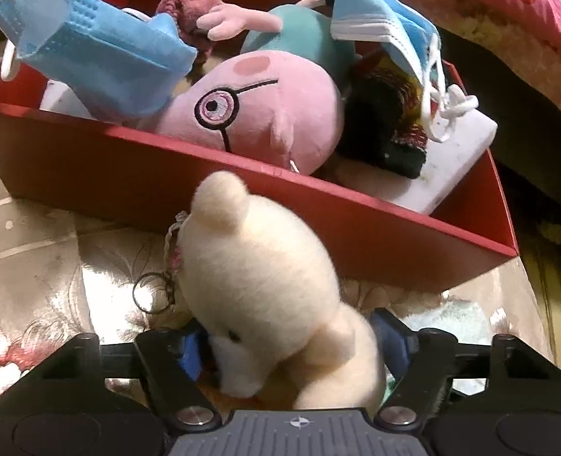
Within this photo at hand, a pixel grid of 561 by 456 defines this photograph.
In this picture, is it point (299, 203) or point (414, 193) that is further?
point (414, 193)

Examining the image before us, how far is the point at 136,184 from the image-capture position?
13.2 centimetres

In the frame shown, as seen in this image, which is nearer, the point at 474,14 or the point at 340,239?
the point at 340,239

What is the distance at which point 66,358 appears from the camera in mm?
76

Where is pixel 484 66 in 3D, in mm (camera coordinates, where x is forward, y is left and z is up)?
(384, -285, 231)

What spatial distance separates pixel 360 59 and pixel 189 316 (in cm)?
16.7

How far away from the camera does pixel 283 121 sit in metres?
0.139

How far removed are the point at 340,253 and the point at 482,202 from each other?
10.3 cm

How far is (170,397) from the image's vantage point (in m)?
0.065

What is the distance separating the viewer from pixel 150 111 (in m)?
0.134

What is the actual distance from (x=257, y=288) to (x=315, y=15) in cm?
16.6

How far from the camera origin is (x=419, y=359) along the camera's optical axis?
80 mm

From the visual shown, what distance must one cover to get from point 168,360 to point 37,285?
0.103 meters

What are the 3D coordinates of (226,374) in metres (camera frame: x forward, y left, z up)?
(0.110, 0.019, -0.050)

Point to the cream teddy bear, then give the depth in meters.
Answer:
(259, 288), 0.097 meters

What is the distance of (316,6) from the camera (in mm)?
209

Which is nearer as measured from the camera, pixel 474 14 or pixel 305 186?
pixel 305 186

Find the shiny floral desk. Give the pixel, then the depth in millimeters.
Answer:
[15, 256], 134 millimeters

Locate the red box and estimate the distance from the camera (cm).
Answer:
(125, 172), 12.6 cm

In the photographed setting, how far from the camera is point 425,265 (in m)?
0.171
